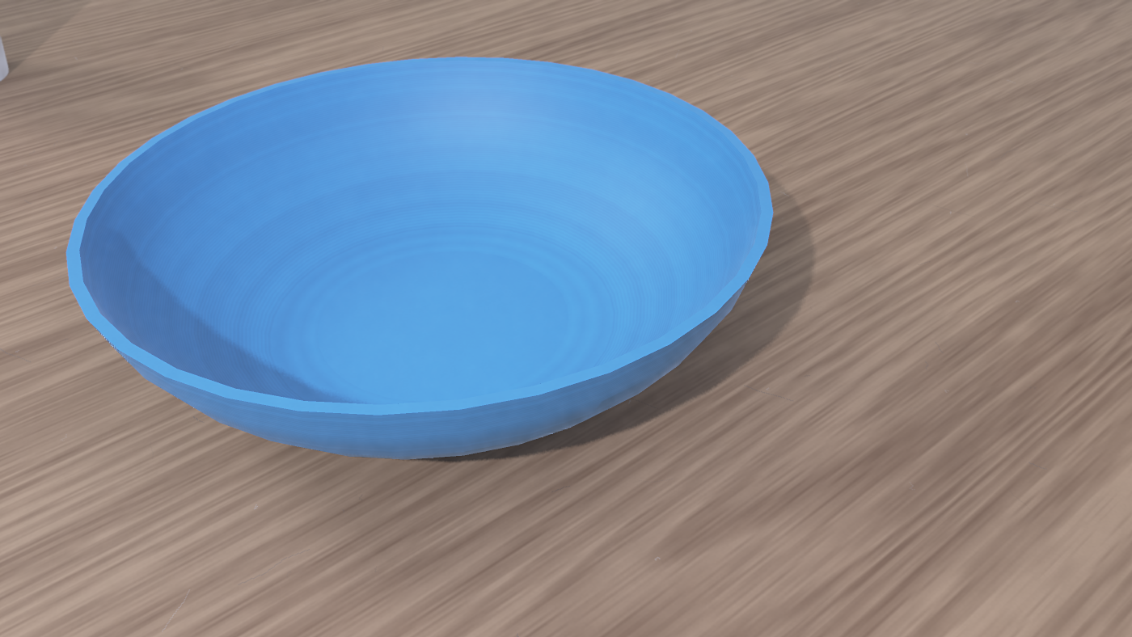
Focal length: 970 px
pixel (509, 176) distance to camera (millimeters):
331
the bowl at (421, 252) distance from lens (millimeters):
316
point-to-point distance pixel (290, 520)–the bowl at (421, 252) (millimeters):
111
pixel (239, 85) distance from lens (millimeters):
436
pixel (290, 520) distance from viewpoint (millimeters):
230
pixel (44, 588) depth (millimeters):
215
